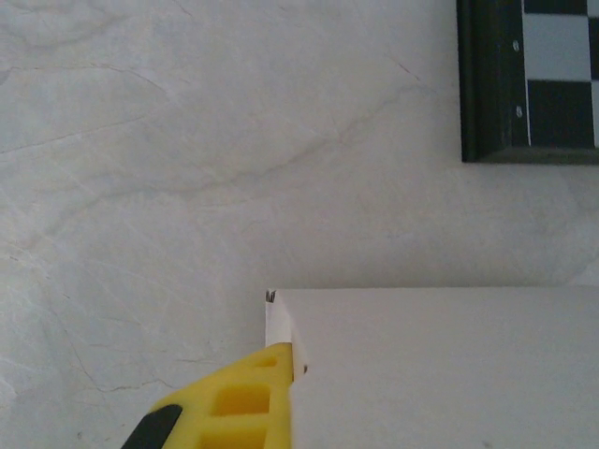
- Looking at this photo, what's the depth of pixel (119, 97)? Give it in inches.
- 9.2 in
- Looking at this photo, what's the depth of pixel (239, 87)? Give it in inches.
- 9.5 in
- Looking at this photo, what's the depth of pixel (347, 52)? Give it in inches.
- 9.8 in
